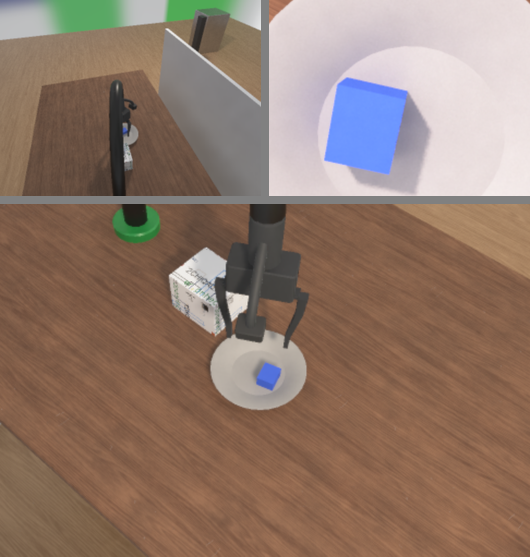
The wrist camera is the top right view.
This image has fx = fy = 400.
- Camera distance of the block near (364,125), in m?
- Approx. 0.168 meters.
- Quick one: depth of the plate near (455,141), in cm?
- Approx. 18.8 centimeters.
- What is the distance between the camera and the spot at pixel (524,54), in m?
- Approx. 0.169 meters.
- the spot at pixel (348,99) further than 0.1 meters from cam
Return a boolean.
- True
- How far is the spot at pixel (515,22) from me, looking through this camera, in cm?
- Approx. 16.4 centimeters.
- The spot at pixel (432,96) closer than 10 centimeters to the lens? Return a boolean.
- False
